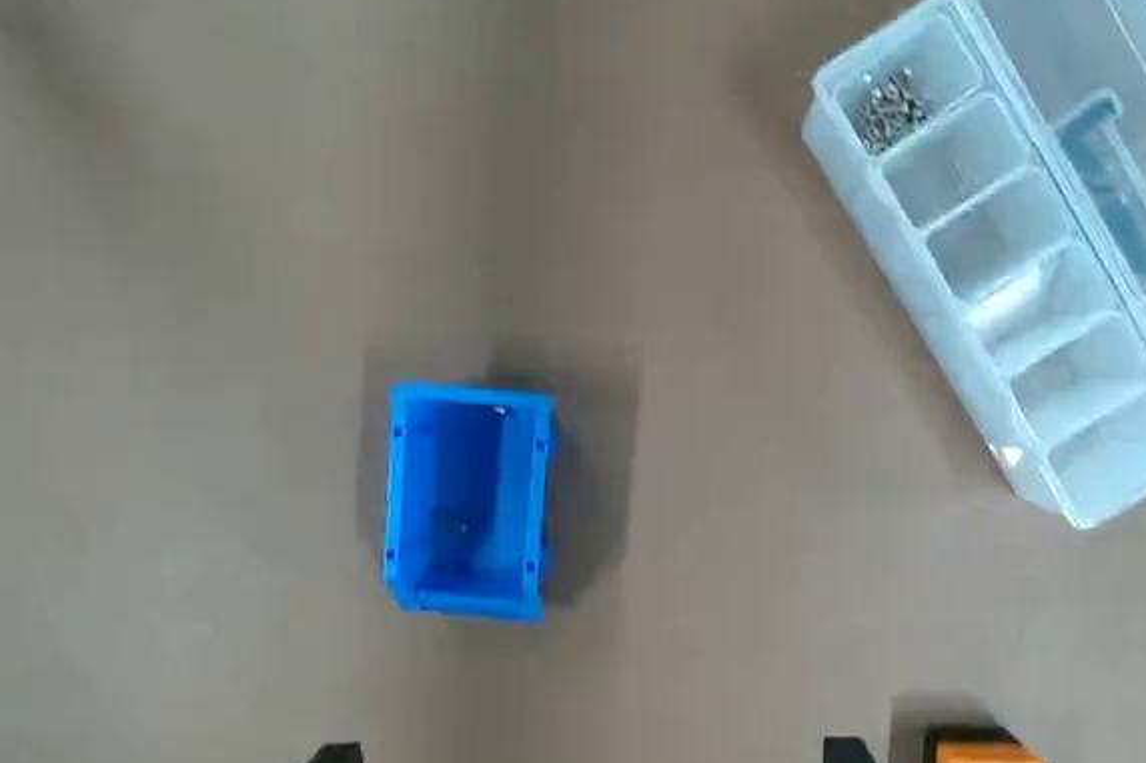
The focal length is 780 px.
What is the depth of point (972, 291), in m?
0.529
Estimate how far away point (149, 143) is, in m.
0.616
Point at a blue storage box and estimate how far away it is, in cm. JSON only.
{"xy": [469, 449], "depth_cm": 62.7}
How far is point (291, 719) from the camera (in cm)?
66.0
